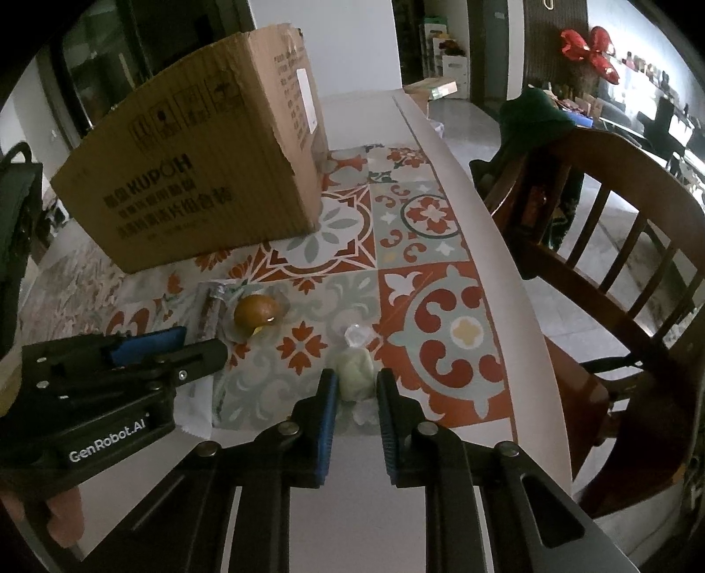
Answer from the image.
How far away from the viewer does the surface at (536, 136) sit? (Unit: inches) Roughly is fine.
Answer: The surface at (536, 136) sits about 8 in away.
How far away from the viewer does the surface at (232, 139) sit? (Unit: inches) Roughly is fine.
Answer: The surface at (232, 139) sits about 5 in away.
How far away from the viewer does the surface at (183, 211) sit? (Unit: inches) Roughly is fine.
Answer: The surface at (183, 211) sits about 6 in away.
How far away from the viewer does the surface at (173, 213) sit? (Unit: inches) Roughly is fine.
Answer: The surface at (173, 213) sits about 6 in away.
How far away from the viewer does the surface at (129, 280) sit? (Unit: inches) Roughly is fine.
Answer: The surface at (129, 280) sits about 9 in away.
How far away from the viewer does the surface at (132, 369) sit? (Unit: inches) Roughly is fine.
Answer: The surface at (132, 369) sits about 3 in away.
